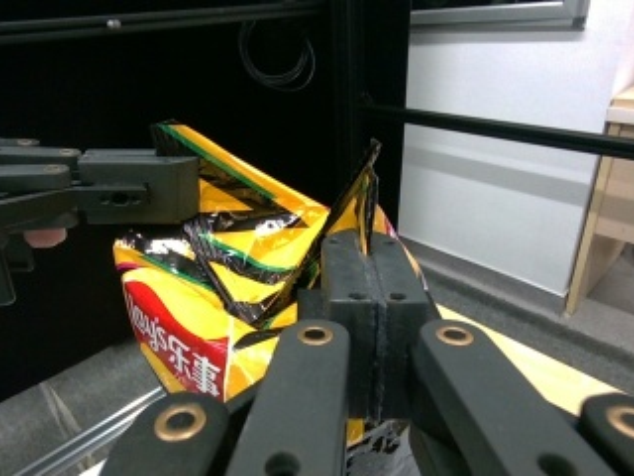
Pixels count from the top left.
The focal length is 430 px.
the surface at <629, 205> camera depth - 1.253 m.
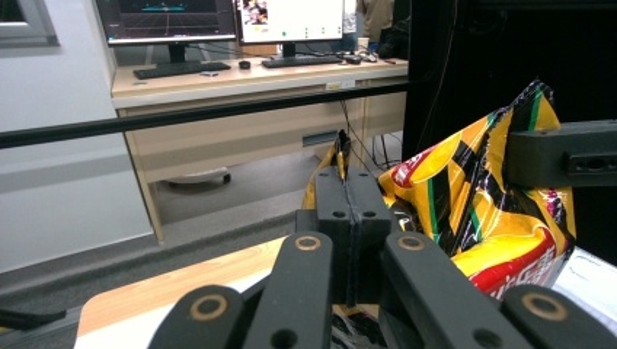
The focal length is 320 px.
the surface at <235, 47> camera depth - 2.090 m.
